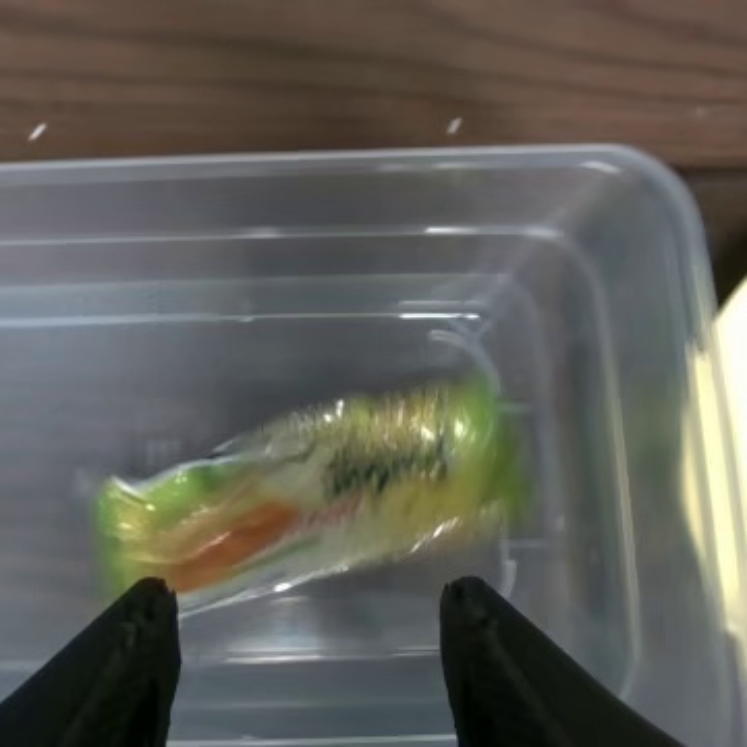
how far ahead of the gripper tips is the wrapper @ (370,480) along its axis
Round it. Say it as you would aloud. Answer: eleven centimetres
The wrapper @ (370,480), left of the hand or right of it? Answer: right
